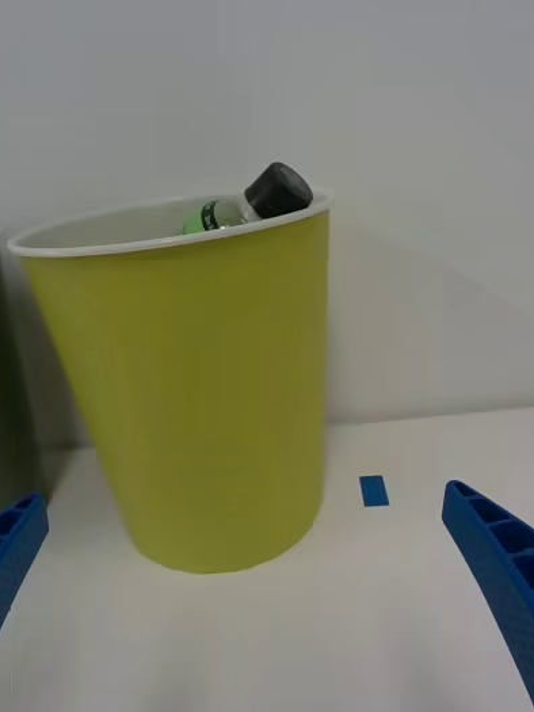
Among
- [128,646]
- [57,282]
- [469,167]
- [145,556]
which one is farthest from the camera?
[469,167]

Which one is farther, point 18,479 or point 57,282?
point 18,479

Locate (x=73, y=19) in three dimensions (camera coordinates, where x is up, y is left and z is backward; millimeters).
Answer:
(255, 147, -390)

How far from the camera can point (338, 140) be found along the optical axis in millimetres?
426

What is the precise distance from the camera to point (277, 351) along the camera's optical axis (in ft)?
1.00

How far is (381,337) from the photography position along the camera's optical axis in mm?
495

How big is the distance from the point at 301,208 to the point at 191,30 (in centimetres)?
21.0

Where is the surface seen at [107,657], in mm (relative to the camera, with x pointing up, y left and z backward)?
(-178, 94, -310)

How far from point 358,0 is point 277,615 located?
16.93 inches

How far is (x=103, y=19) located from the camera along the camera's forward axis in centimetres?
39.1

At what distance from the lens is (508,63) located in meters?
0.41

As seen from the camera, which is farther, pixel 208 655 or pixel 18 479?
pixel 18 479

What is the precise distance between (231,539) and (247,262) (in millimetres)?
186

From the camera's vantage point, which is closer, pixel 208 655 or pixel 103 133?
pixel 208 655

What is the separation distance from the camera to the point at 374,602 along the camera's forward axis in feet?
1.08

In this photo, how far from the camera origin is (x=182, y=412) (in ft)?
0.99

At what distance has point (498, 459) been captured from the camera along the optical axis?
45.0 cm

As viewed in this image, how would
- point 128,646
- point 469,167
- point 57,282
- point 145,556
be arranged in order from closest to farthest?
1. point 57,282
2. point 128,646
3. point 145,556
4. point 469,167

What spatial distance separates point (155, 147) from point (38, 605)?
352mm

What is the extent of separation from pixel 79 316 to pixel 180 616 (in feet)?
0.65

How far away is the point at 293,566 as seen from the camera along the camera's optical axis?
363 millimetres

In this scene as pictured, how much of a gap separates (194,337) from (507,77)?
32.8cm

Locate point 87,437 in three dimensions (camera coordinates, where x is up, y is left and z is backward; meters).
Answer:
(-0.082, 0.181, -0.530)
